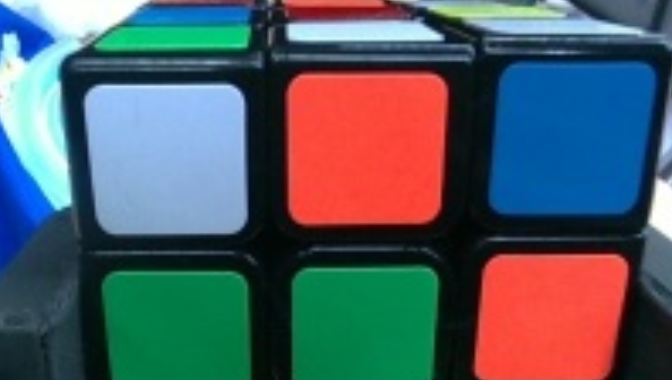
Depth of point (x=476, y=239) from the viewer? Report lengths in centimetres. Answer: 8
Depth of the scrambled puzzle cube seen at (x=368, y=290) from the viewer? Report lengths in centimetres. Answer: 8
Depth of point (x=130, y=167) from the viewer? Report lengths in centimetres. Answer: 7
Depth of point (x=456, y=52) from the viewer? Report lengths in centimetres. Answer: 7
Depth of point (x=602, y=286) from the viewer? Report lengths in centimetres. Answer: 8
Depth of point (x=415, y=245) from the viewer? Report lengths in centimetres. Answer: 8
